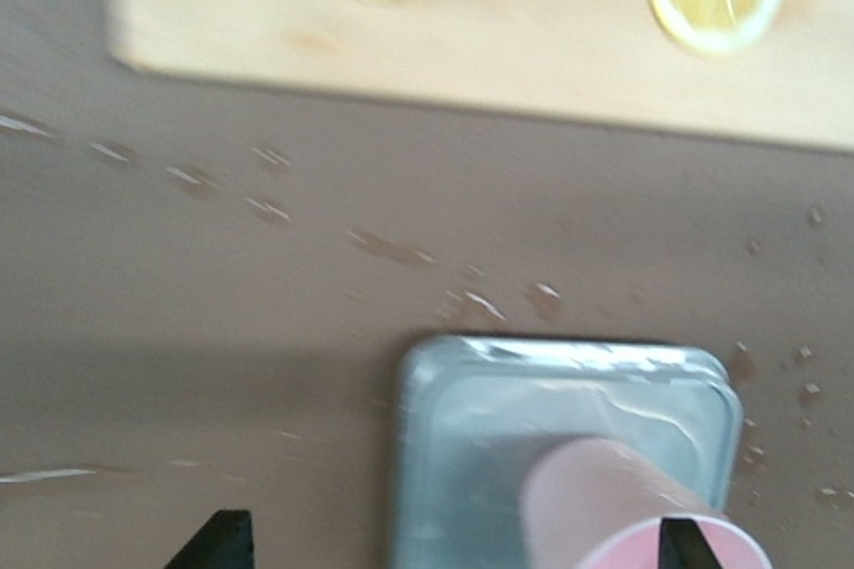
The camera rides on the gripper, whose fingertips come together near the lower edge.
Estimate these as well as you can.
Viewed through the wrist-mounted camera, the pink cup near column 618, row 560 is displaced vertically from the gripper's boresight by 2.8 cm down.
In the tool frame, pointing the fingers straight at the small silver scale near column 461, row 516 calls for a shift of 0.6 cm left and 4.2 cm down.
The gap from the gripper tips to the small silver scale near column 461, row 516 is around 12.9 cm.
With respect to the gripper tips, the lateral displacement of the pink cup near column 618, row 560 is 4.8 cm right.
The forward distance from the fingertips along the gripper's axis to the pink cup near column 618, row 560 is 5.4 cm.
